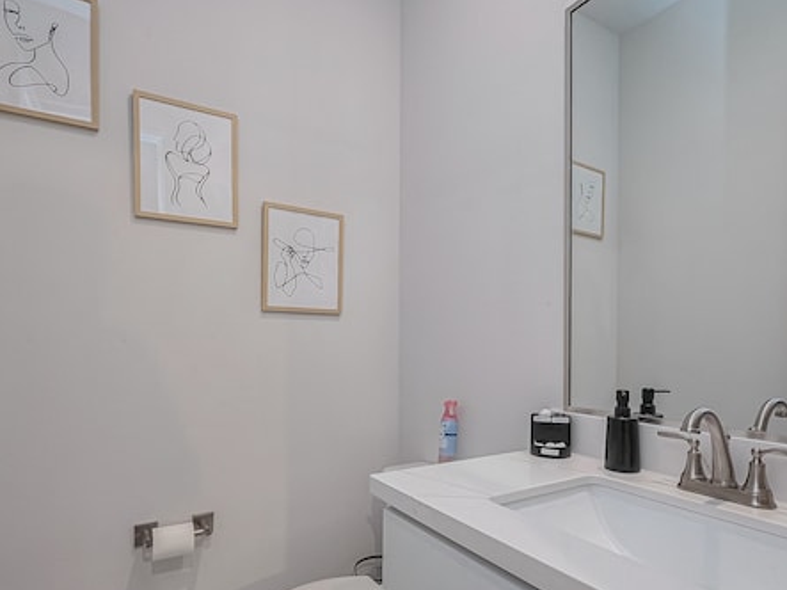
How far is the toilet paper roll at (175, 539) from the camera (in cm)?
123.3
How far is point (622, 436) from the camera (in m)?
0.936
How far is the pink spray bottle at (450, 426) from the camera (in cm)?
143.6
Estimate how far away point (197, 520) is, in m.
1.317
